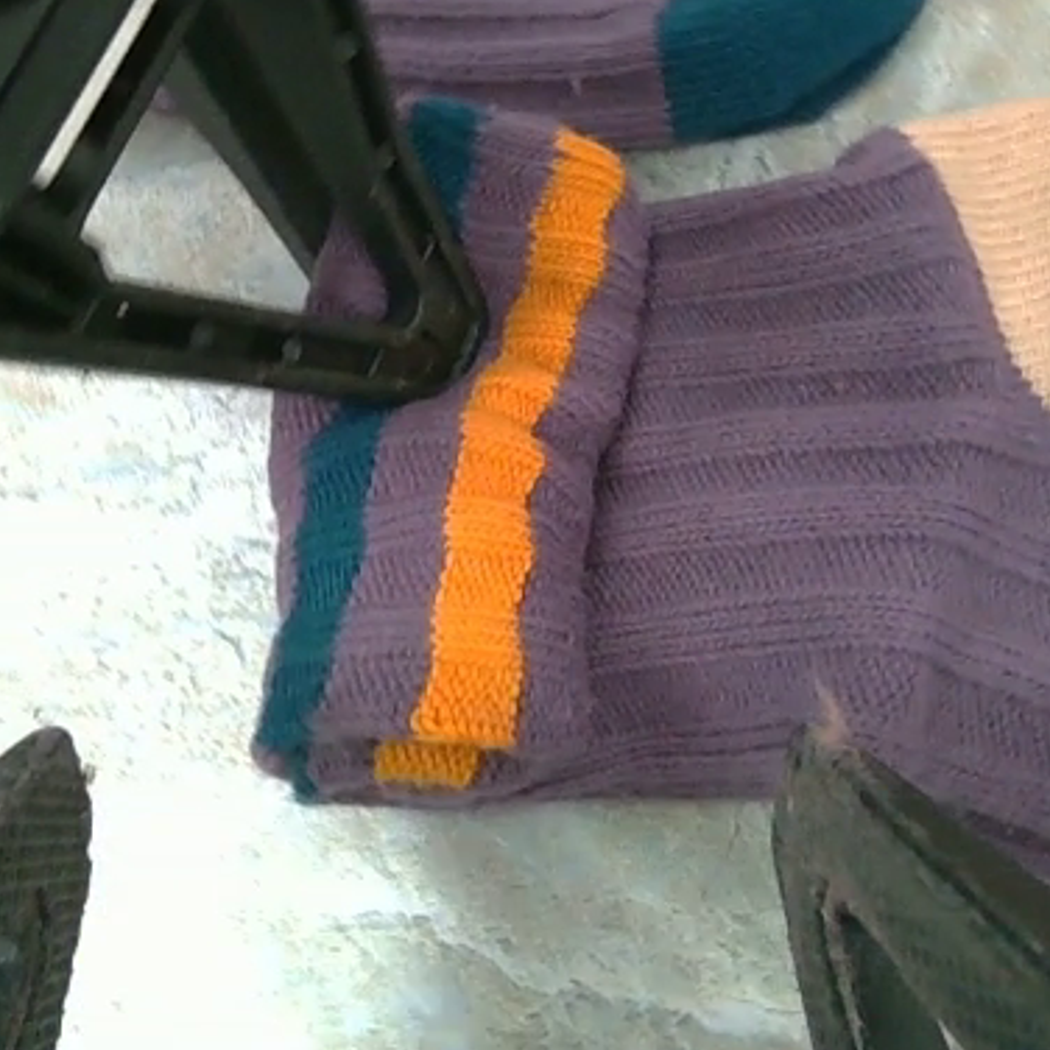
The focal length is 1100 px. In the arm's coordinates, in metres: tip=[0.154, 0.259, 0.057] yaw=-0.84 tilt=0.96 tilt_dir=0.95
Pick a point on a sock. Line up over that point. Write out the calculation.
Sock: pixel (903, 437)
Going straight down, the gripper lands at: (546, 838)
Offset right in the image: about 0.049 m
Offset up in the image: about 0.044 m
Image right, in the arm's axes = (cos(yaw), sin(yaw)) = (cos(-0.84), sin(-0.84)) = (0.667, -0.745)
Image up, in the arm's axes = (-sin(yaw), cos(yaw)) = (0.745, 0.667)
Move = offset right * image right + offset up * image up = 0.049 * (0.667, -0.745) + 0.044 * (0.745, 0.667) = (0.065, -0.007) m
Target = tip + move = (0.154, 0.259) + (0.065, -0.007) = (0.219, 0.252) m
Distance to move = sqrt(0.065^2 + (-0.007)^2) = 0.065 m
Lined up already (within 0.02 m)? 0.065 >= 0.02, so no
